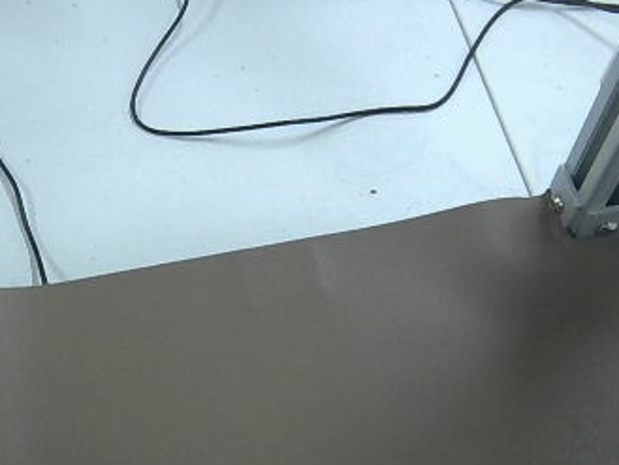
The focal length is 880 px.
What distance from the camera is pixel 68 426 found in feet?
1.33

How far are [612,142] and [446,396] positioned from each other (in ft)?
0.44

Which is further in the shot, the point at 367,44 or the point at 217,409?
the point at 367,44

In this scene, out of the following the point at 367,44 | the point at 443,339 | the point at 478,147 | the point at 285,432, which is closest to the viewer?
the point at 285,432

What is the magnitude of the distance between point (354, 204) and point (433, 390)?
8.31 inches

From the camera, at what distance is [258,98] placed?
0.66m

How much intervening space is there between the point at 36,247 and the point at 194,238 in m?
0.11

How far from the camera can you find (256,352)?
1.407ft

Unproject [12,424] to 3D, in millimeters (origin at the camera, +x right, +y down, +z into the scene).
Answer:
(-143, 92, 404)

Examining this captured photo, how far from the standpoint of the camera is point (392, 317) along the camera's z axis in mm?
441

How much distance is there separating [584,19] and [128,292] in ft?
1.42

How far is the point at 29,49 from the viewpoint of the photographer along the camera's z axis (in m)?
0.68

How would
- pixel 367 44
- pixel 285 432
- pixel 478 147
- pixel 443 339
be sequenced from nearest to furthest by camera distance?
pixel 285 432, pixel 443 339, pixel 478 147, pixel 367 44

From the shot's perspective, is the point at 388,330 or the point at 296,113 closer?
the point at 388,330

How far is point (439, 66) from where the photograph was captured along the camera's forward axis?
0.68 metres

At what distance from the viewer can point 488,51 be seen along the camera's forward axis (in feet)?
2.24

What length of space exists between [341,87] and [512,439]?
33.2 cm

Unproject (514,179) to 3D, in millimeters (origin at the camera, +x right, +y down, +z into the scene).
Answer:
(137, -34, 620)

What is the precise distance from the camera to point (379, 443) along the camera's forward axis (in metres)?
0.41

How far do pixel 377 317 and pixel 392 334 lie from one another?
0.01 m

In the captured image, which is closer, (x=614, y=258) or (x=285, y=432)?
(x=285, y=432)

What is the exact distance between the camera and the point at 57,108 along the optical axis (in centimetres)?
64.7

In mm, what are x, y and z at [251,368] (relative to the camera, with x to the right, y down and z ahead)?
(-28, 66, 425)
